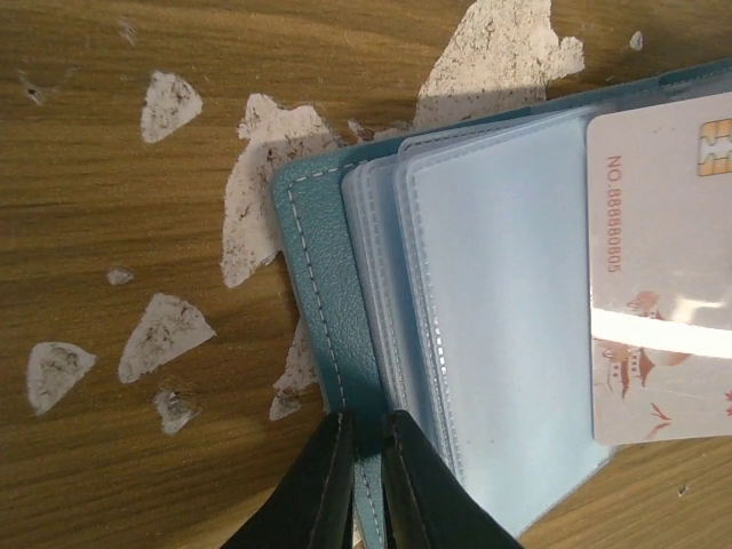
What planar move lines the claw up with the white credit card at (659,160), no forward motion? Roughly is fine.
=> Move 0.06 metres to the right and 0.05 metres up to align with the white credit card.
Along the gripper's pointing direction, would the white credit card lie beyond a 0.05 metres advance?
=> no
